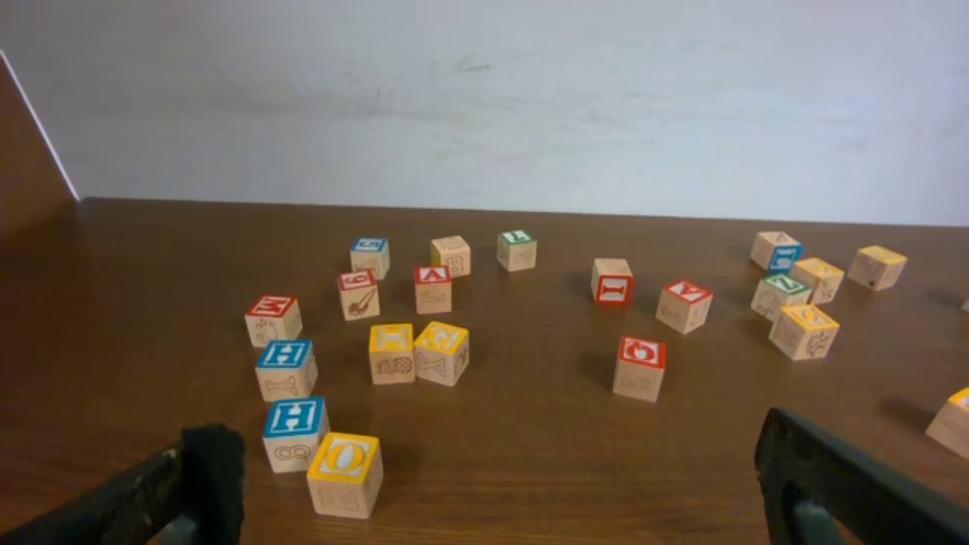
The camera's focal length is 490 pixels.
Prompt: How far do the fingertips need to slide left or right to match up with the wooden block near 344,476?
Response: 2.8 in to the left.

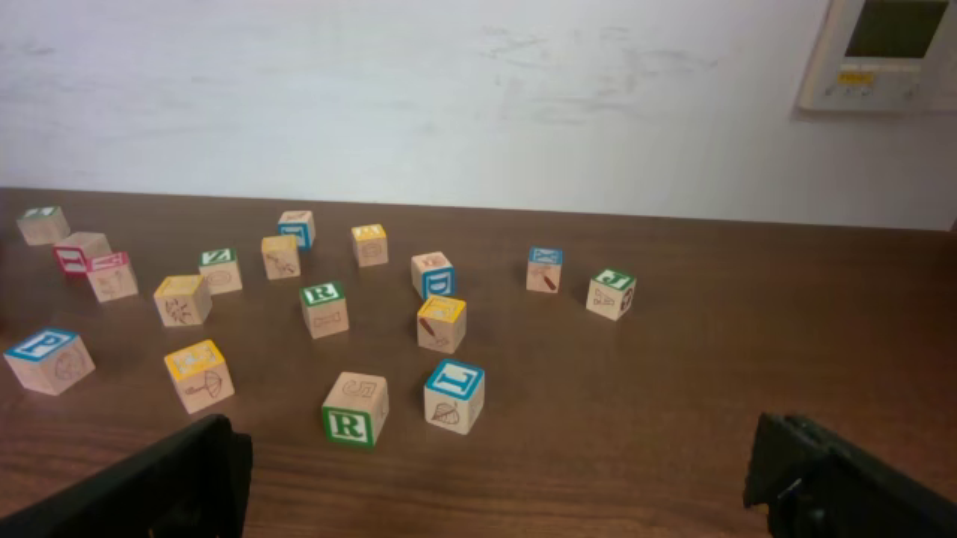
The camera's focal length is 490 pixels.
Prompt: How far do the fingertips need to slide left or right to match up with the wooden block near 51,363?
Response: 11.2 in to the left.

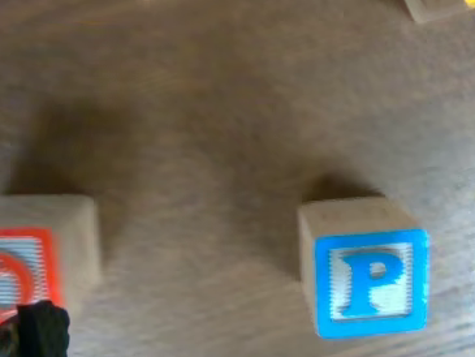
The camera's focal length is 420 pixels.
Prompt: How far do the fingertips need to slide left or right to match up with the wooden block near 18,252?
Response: 2.5 in to the left.

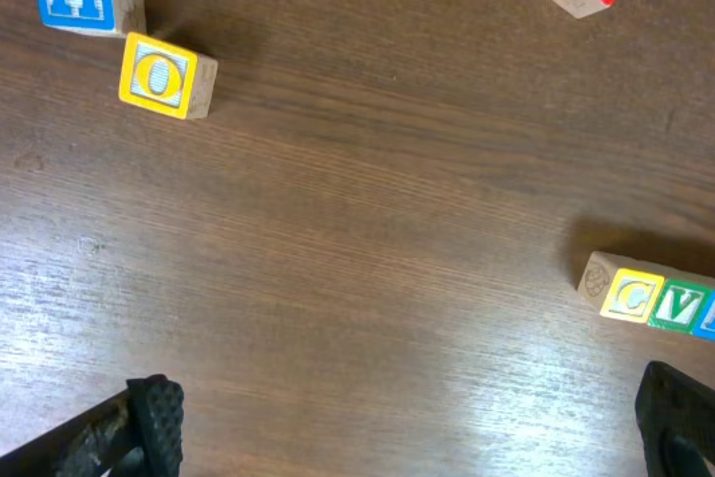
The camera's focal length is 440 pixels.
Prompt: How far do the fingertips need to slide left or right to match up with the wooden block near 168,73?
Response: 4.0 in to the left.

